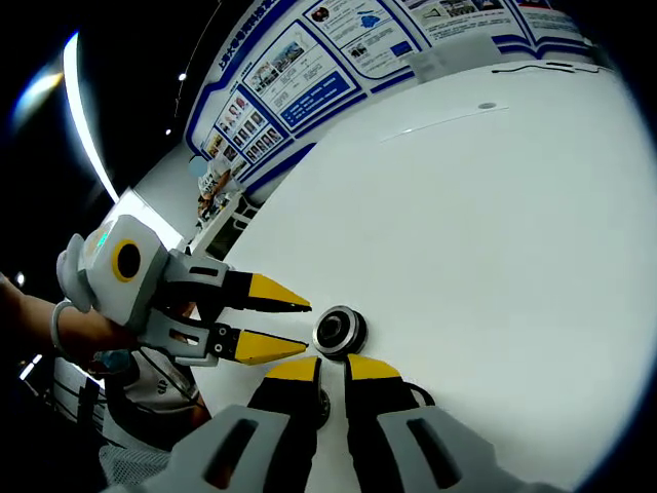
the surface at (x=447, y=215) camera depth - 181 millimeters.
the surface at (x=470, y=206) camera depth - 168 millimeters.
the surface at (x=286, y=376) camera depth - 80 millimeters.
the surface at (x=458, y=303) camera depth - 127 millimeters.
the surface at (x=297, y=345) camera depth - 133 millimeters.
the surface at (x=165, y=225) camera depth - 3079 millimeters.
